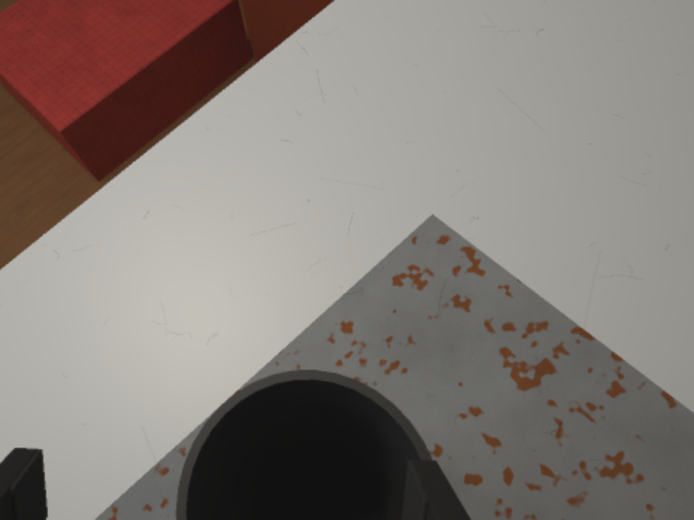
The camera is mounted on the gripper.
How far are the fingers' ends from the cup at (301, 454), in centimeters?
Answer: 10.9 centimeters.
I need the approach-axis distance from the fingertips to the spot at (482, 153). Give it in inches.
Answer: 8.0 inches.
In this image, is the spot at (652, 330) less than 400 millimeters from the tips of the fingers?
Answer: Yes.
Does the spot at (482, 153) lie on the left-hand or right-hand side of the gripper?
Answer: Right.
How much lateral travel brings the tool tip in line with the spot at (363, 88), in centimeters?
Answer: 7.1 centimeters to the right.
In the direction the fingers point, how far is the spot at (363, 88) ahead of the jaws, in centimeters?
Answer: 25.1 centimeters.
